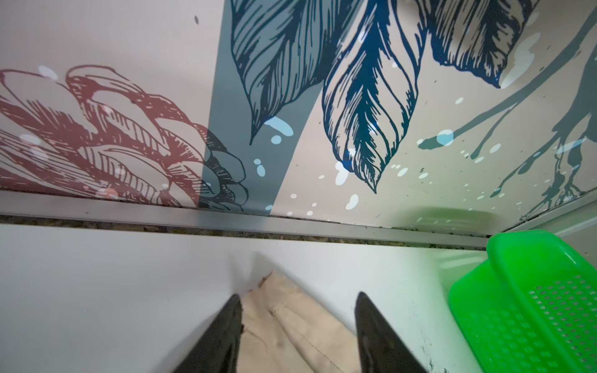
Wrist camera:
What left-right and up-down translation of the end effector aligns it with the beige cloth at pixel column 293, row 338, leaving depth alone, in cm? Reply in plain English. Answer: The offset is 0.2 cm left and 11.6 cm down.
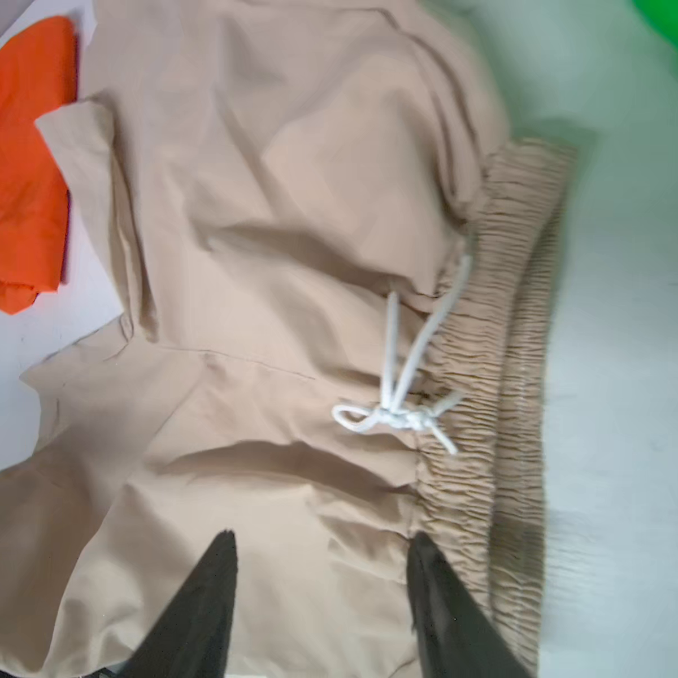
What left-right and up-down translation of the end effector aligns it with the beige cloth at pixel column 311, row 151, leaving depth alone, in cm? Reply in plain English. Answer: The offset is 0.4 cm left and 7.4 cm up.
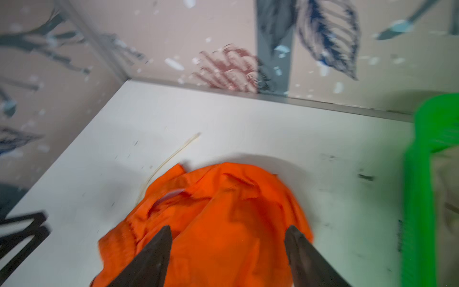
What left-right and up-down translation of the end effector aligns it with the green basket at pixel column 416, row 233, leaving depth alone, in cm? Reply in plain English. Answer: The offset is 23.8 cm right and 10.0 cm down.
